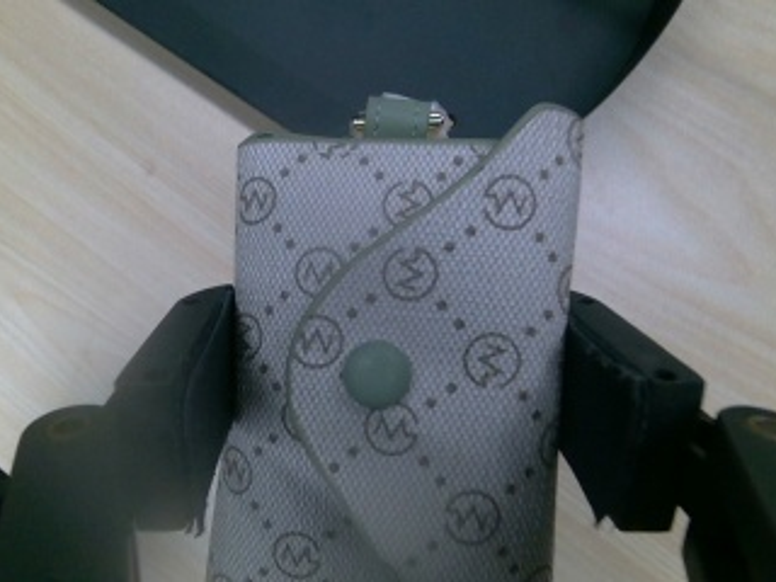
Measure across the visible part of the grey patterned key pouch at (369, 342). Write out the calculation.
Physical size ≈ 4.6 cm
Endpoints: (240, 333), (560, 357)
Apparent size = √((560 - 240)² + (357 - 333)²) = 321 px
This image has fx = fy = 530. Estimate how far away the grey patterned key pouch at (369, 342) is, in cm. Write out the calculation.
Depth = focal length × physical size / apparent size = 530 × 4.6 / 321 = 7.6 cm
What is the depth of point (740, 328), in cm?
17.9
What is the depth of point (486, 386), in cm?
7.1
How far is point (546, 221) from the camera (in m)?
0.071
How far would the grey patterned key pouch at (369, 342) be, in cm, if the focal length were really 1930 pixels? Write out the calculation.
Depth = focal length × physical size / apparent size = 1930 × 4.6 / 321 = 27.7 cm
